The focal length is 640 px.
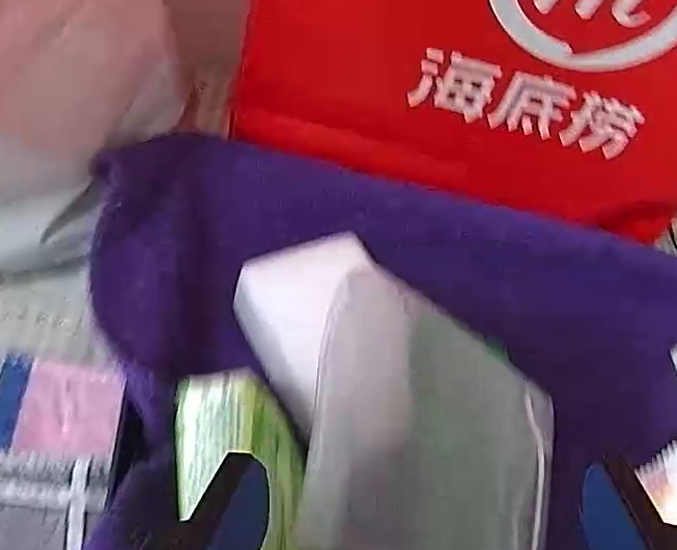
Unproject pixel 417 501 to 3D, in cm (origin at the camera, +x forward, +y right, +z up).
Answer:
(19.2, 2.4, -7.2)

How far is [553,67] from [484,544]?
0.576 ft

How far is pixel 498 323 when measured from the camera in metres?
0.278

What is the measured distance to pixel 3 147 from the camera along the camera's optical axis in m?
0.176

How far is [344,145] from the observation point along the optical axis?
0.865ft

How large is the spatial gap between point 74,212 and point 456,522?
0.567ft

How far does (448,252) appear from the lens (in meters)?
0.277

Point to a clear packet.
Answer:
(425, 434)

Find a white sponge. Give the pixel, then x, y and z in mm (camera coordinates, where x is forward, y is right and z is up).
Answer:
[295, 298], at (228, -15, -8)

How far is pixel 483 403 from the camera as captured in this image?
0.714 ft

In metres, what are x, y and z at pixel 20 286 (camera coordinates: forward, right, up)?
(0.236, -0.130, -0.004)

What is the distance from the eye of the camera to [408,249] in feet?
0.895

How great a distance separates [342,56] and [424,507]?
161 millimetres

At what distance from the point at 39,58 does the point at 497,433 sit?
0.195m

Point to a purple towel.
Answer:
[539, 287]

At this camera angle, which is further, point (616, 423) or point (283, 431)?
point (616, 423)

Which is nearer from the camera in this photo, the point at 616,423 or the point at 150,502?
the point at 150,502

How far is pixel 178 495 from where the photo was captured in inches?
6.99

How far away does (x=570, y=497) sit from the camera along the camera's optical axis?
0.238 meters

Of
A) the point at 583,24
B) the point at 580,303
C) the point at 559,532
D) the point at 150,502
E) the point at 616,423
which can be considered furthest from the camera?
the point at 580,303

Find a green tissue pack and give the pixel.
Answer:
[229, 444]
